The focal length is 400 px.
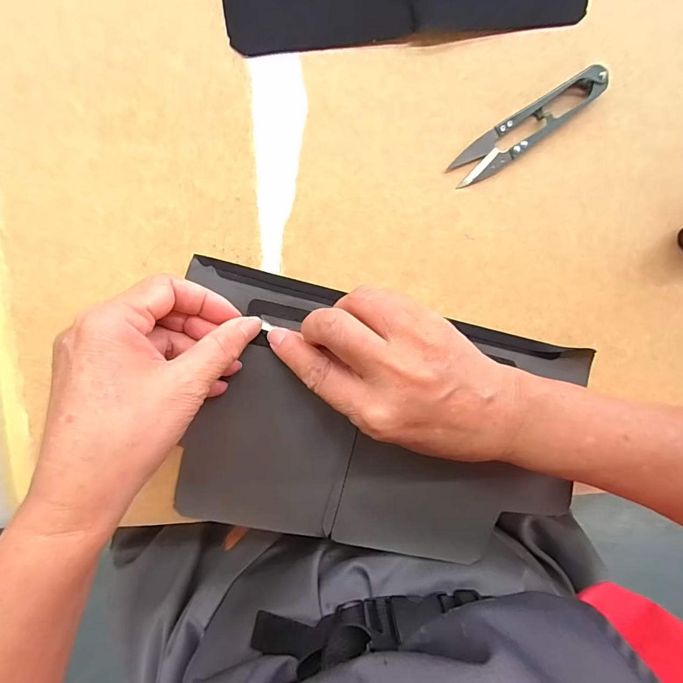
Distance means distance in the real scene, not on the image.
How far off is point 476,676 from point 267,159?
28.0 cm

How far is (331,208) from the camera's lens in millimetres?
248

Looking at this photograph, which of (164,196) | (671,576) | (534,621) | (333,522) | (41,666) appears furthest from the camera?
(671,576)

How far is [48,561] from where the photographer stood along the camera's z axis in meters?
0.16

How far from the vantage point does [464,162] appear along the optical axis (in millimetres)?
249

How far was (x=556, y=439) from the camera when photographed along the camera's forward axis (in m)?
0.22

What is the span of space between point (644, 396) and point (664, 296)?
0.224 feet

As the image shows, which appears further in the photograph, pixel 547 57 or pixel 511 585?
pixel 511 585

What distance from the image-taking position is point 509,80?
0.25m

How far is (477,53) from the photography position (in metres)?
0.24

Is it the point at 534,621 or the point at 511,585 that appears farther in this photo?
the point at 511,585

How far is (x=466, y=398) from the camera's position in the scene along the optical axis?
0.21 metres

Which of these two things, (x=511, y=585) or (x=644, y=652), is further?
(x=511, y=585)

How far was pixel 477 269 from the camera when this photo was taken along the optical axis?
257mm

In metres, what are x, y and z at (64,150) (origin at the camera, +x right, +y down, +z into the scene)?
(-0.161, -0.111, 0.234)

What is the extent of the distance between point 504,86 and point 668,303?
0.18 meters

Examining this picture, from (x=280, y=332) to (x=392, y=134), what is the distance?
0.14 meters

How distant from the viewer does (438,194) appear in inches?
9.93

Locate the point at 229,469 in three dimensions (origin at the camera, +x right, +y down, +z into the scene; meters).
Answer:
(-0.073, 0.084, 0.265)

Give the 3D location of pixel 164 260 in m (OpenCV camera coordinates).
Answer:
(-0.109, -0.050, 0.247)

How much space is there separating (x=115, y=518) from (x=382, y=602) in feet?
0.59

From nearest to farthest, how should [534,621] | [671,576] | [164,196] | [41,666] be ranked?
[41,666]
[534,621]
[164,196]
[671,576]

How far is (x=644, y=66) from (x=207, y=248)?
0.968 ft
